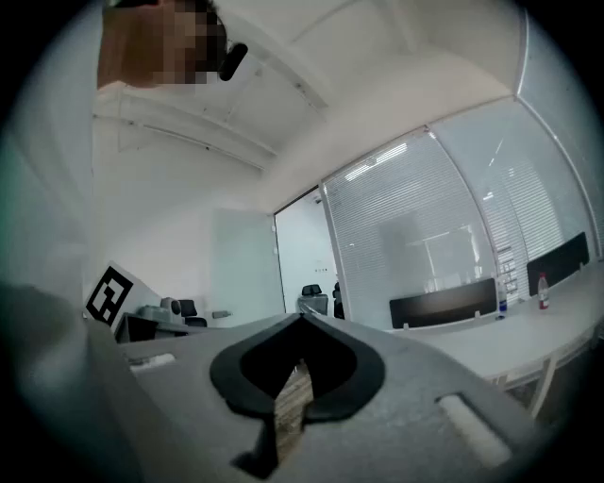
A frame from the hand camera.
closer one? the surface at (366, 183) / the surface at (243, 163)
the surface at (366, 183)
Between the surface at (238, 198) and the surface at (190, 276), what's closest to the camera?
the surface at (190, 276)
need distance the surface at (190, 276) to the surface at (366, 183)
[inches]
approximately 73.9 inches
Which object, the surface at (229, 200) or the surface at (371, 124), has more distance to the camera?
the surface at (229, 200)
what depth is the surface at (388, 236) at
[inches]
approximately 39.0 inches
Quick check: how far is the surface at (371, 124) from the surface at (388, 236)? [inches]
approximately 44.8 inches
